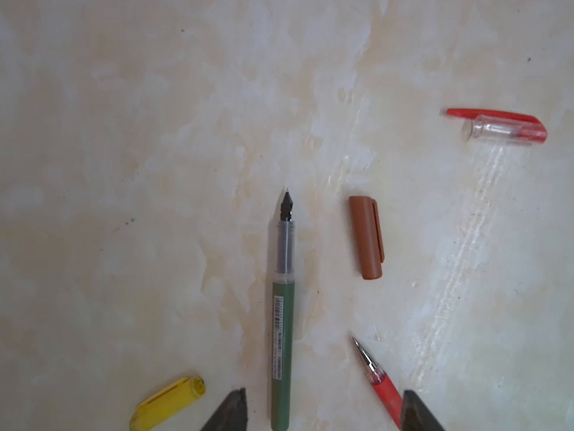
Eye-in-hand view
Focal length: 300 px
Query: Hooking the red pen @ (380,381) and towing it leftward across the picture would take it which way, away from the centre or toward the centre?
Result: toward the centre
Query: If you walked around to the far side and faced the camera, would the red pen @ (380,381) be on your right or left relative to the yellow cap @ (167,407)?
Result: left
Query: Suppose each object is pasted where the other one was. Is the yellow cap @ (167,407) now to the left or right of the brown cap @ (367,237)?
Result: right
